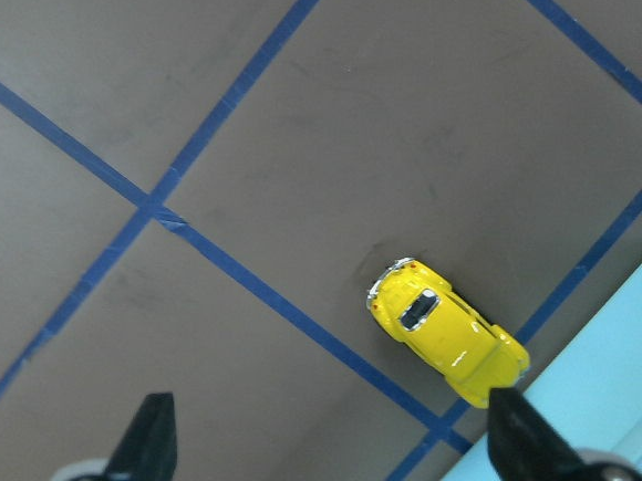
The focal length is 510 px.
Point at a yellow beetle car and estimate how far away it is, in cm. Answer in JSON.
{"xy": [412, 301], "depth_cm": 29.7}
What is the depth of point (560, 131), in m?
0.309
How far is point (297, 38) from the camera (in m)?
0.298
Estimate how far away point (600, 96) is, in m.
0.306
